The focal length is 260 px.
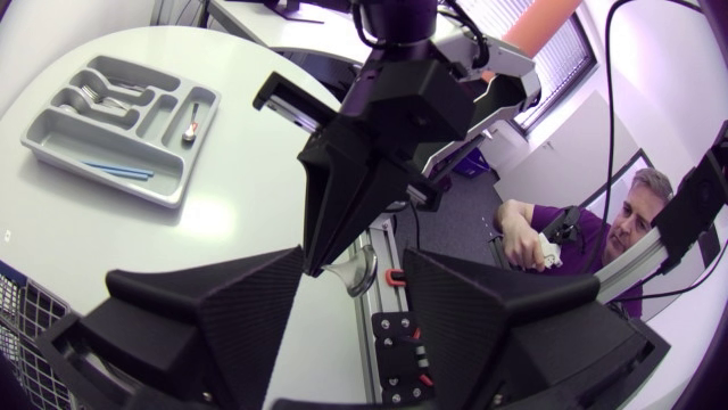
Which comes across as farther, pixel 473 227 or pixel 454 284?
pixel 473 227

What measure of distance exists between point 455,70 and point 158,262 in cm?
38.3

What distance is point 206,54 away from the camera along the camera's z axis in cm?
57.1

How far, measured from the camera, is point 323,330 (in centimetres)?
33.3

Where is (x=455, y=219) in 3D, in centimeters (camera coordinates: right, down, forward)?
(90.5, 29.4, 214.6)

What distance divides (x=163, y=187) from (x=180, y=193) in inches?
2.06

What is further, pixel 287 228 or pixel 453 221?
pixel 453 221

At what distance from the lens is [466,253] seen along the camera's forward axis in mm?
1932

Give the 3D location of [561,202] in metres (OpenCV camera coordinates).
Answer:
(2.608, 0.203, 2.458)

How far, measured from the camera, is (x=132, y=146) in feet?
0.953

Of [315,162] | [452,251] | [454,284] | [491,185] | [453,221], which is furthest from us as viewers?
[491,185]

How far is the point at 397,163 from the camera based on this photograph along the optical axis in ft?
0.557

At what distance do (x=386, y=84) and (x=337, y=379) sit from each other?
36.9cm

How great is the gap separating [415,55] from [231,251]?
335 mm

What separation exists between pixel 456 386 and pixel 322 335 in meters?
0.323

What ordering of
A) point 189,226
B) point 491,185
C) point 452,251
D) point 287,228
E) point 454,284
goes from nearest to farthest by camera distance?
point 454,284 < point 189,226 < point 287,228 < point 452,251 < point 491,185

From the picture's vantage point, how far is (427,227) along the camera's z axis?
6.077 feet

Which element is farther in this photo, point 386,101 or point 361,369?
point 361,369

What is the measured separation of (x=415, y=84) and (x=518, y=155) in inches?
150.86

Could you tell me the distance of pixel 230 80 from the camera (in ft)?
1.824

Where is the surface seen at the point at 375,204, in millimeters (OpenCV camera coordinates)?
(15, 12, 166)

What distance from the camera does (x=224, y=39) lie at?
2.176 ft

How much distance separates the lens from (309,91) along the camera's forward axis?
71.2 centimetres
